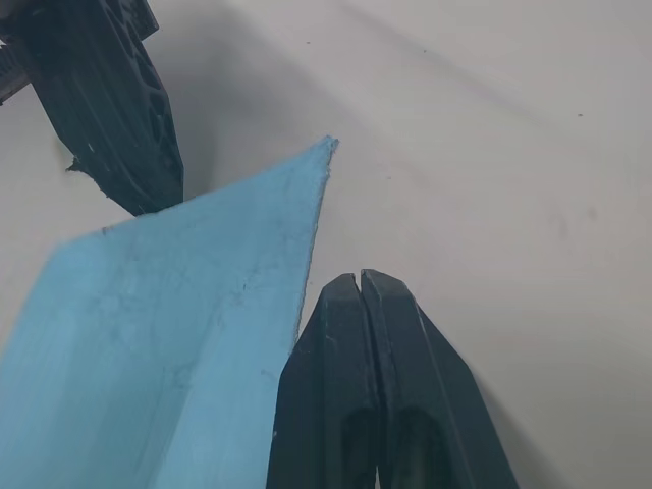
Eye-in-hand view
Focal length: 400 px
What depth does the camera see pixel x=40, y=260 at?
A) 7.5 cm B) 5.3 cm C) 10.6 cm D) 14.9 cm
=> D
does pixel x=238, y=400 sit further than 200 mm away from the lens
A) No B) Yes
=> A
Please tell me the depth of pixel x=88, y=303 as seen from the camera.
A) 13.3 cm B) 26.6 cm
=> A
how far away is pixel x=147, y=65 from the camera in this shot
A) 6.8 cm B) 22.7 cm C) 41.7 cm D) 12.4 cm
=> D
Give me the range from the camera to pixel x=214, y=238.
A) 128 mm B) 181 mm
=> A
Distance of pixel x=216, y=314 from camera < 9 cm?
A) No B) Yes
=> A
